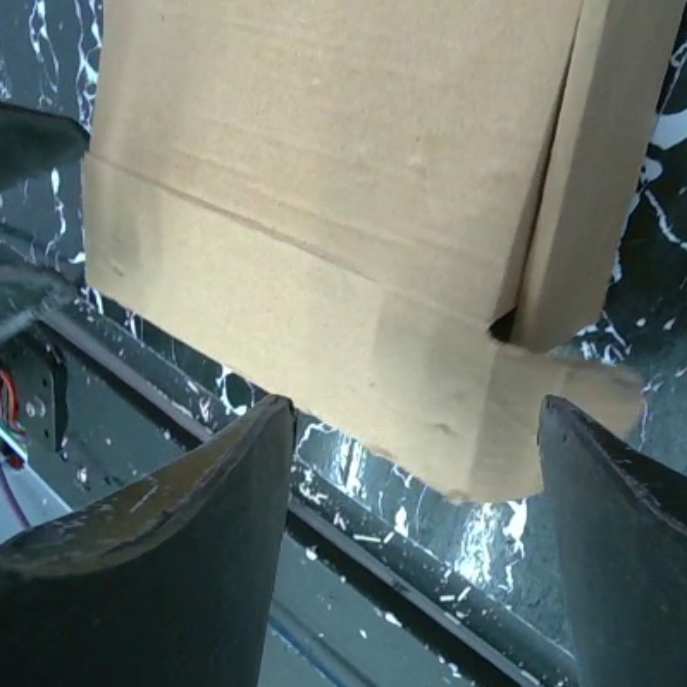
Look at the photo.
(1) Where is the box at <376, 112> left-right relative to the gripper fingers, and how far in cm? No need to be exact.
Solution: Left by 1 cm.
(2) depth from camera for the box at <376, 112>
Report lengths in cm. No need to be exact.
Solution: 17 cm.
